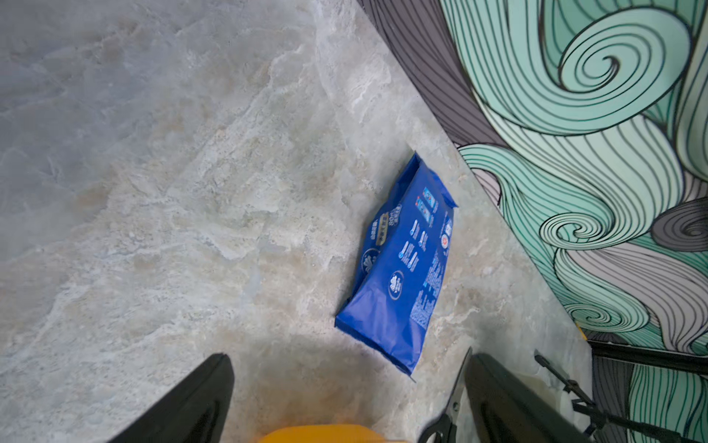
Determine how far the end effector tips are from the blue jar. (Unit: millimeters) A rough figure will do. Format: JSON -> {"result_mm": null}
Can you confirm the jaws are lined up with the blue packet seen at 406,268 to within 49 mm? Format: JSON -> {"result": false}
